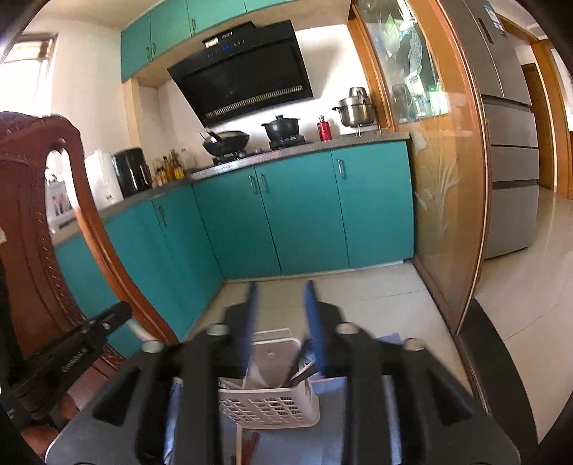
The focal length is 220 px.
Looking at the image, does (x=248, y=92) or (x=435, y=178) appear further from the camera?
(x=248, y=92)

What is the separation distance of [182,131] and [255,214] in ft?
3.484

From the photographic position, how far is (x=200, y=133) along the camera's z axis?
1.558 m

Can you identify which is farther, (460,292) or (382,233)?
(382,233)

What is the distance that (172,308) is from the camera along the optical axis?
0.940 metres

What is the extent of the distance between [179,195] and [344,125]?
1.150 meters

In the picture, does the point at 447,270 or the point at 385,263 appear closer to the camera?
the point at 447,270

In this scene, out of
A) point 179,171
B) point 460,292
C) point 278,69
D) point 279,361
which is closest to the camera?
point 279,361

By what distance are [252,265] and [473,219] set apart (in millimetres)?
1227

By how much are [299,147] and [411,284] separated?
0.950 metres

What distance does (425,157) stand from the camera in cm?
85.0

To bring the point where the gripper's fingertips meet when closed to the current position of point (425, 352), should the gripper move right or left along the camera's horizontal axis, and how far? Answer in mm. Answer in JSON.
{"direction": "right", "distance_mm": 52}

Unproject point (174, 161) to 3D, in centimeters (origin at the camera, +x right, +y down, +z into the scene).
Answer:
(-87.2, -57.2, 153.9)

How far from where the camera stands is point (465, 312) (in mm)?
606

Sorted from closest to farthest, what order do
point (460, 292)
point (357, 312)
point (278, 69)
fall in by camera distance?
point (460, 292), point (357, 312), point (278, 69)

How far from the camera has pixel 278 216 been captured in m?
1.238

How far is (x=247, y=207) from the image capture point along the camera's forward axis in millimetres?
1246

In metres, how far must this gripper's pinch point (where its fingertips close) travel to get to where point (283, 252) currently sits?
1.196

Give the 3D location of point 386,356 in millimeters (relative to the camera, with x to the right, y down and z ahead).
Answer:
(39, 47, 67)

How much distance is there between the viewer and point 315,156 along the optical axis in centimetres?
107.8

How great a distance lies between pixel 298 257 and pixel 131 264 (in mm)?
918

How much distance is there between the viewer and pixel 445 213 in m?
0.754

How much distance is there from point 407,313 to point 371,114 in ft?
4.053

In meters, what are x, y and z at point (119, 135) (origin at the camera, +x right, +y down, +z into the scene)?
(-1.164, -0.691, 1.125)

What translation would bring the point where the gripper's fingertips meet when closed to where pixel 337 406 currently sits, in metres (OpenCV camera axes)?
(0.080, 0.228, 0.121)

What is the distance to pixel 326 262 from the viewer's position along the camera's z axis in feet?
4.291

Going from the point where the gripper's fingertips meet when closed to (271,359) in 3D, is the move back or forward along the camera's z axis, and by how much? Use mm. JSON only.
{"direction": "forward", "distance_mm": 118}
